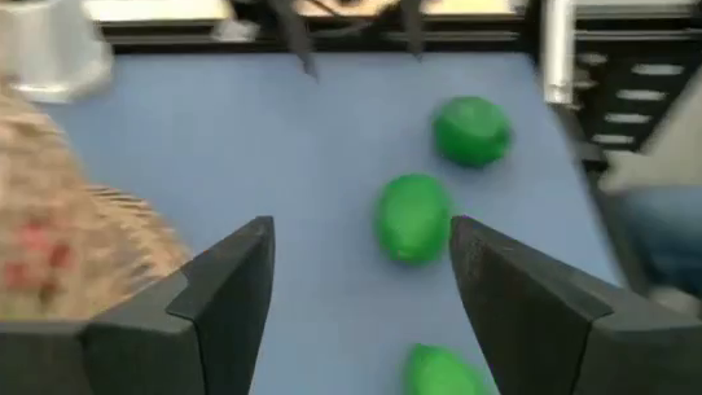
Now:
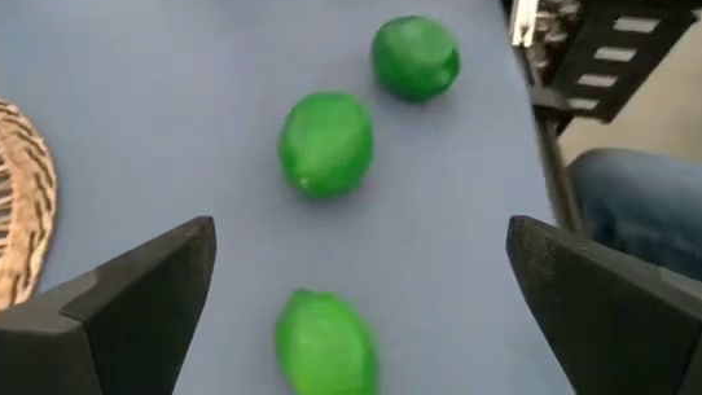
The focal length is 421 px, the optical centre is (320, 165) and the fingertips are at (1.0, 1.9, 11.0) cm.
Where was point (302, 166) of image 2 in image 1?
[401, 242]
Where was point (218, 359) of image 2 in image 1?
out of view
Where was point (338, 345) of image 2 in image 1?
[456, 388]
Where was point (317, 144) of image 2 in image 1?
[409, 223]
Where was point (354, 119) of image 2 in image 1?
[435, 198]
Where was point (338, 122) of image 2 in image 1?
[424, 202]
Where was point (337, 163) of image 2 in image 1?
[428, 236]
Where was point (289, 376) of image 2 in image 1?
out of view
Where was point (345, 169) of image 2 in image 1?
[433, 238]
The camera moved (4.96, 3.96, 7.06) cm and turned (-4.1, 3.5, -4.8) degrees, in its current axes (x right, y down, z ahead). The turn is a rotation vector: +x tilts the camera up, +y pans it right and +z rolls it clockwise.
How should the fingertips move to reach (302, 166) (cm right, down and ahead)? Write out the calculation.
In image 1: (401, 242)
Lens distortion: small
With the camera's turn undone = (401, 242) rotated by (4.1, -3.5, 4.8) degrees = (369, 216)
Disparity in x = 369 - 302 = 67 px
Pixels from centre = 369 - 320 = 49 px
Depth = (focal length · move right - pixels from centre · move ahead) / disparity = (421 · 4.96 - 49 · 7.06) / 67 = (2088.16 - 345.94) / 67 = 1742.22 / 67 = 26.0 cm
Right of the camera = (x - centre x) · depth / focal length = (302 - 320) · 26.0 / 421 = -1.1 cm
Down from the camera = (y - centre y) · depth / focal length = (166 - 165) · 26.0 / 421 = 0.1 cm
Offset = (right, down, depth) - fingertips = (-1.1, 0.1, 26.0) - (1.0, 1.9, 11.0) = (-2.1, -1.8, 15.0) cm
Would the fingertips close on that exact spot? no
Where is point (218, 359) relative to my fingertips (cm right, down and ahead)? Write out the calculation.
In image 1: out of view, so can't triangulate
Depth ≈ 23.9 cm
Right of the camera = (x - centre x) · depth / focal length = (218 - 320) · 23.9 / 421 = -5.8 cm
Down from the camera = (y - centre y) · depth / focal length = (359 - 165) · 23.9 / 421 = 11.0 cm
Offset = (right, down, depth) - fingertips = (-5.8, 11.0, 23.9) - (1.0, 1.9, 11.0) = (-6.8, 9.1, 12.9) cm
Would the fingertips close on that exact spot? no
